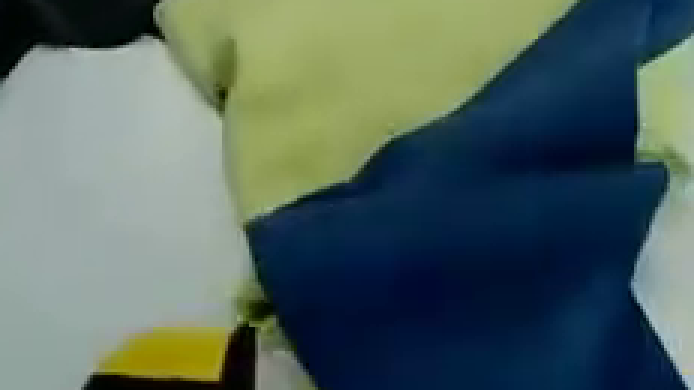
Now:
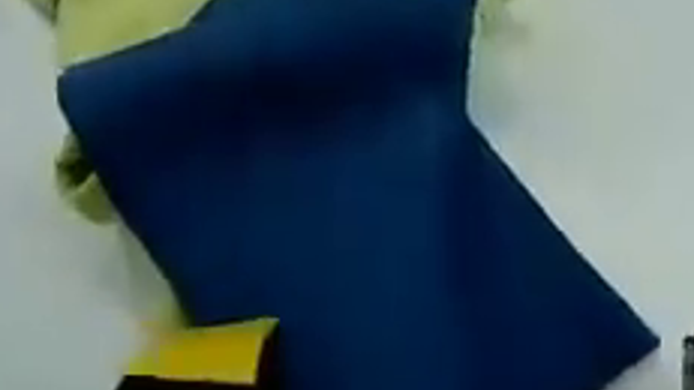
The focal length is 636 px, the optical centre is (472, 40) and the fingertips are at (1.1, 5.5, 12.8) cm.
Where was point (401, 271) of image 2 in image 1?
out of view
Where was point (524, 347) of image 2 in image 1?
out of view
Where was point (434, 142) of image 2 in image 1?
[606, 325]
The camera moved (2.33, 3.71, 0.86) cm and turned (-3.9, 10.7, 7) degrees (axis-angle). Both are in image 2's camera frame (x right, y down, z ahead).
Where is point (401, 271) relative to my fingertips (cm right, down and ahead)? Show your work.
Match in image 1: out of view, so can't triangulate
Estimated depth ≈ 13.6 cm
Right of the camera ≈ -1.6 cm
Down from the camera ≈ 5.2 cm
Offset = (right, down, depth) − fingertips = (-1.6, 5.2, 13.6) − (1.1, 5.5, 12.8) = (-2.7, -0.3, 0.8) cm
Between the fingers? maybe
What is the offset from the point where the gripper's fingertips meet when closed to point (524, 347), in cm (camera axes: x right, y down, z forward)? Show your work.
Match in image 1: out of view, so can't triangulate
Estimated depth ≈ 13.1 cm
Right of the camera ≈ 1.2 cm
Down from the camera ≈ 6.9 cm
Offset = (right, down, depth) − fingertips = (1.2, 6.9, 13.1) − (1.1, 5.5, 12.8) = (0.1, 1.4, 0.3) cm
Between the fingers? maybe
